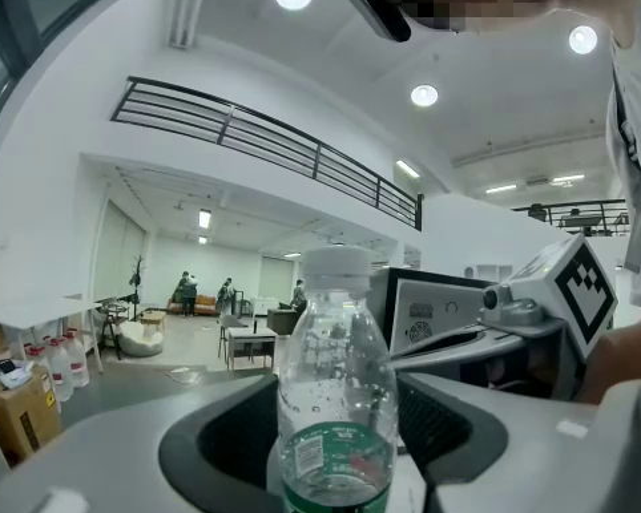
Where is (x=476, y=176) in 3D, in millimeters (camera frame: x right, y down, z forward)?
(5425, -2998, 5724)

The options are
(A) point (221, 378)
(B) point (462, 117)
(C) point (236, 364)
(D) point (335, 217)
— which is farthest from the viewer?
(B) point (462, 117)

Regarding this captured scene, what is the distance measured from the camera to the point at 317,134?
3423 millimetres

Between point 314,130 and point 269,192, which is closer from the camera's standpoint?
point 269,192

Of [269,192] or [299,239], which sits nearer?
[269,192]

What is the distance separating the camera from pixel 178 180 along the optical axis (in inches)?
109.92

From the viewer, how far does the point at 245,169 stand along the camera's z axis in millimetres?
2521

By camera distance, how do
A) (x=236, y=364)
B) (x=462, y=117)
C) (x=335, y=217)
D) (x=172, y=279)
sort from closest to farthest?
(x=236, y=364)
(x=335, y=217)
(x=462, y=117)
(x=172, y=279)

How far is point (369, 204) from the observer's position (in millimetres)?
3833

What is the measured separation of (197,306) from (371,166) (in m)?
6.70

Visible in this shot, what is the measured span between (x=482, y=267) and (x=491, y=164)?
4315 mm

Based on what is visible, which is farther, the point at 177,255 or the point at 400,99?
the point at 177,255

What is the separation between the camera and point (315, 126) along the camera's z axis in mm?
3430

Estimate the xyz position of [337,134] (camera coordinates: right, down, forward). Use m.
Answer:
(0.296, -2.430, 3.708)

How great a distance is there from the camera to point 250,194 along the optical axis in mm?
2717

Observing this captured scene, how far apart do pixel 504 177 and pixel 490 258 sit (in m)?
4.65

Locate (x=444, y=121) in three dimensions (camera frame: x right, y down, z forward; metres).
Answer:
(3.139, -3.629, 4.205)

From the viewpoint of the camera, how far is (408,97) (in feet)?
12.65

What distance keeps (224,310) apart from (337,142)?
581.3 cm

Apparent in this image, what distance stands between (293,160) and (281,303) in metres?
4.61

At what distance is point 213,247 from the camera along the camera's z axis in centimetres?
630.0

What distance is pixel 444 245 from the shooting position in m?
4.05

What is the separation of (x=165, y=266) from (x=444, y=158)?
952.6cm
